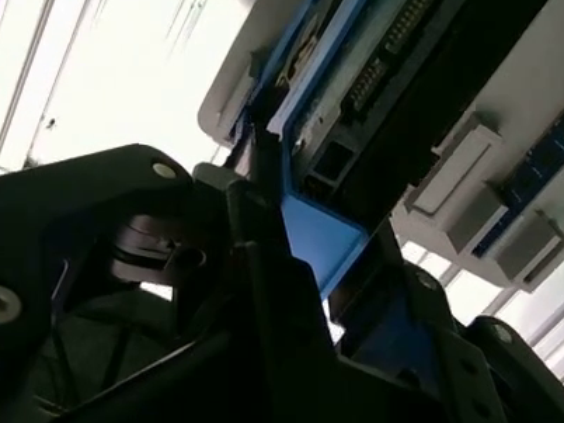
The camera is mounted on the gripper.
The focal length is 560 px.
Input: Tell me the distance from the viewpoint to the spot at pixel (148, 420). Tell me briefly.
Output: Its depth is about 2.6 inches.
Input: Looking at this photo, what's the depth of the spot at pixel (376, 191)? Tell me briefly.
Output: Depth: 4.7 inches.
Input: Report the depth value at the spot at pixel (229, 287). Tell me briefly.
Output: The spot at pixel (229, 287) sits about 3.6 inches away.
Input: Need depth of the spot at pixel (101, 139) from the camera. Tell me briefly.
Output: That's 11.5 inches.
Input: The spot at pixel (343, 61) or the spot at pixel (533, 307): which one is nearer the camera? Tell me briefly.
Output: The spot at pixel (343, 61) is nearer the lens.
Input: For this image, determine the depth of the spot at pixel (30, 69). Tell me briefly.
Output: Roughly 10.7 inches from the viewpoint.
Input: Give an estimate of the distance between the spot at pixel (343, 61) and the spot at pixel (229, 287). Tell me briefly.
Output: 2.5 inches or so.
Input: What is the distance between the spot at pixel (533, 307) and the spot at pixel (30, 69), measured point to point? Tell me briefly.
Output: 12.5 inches or so.
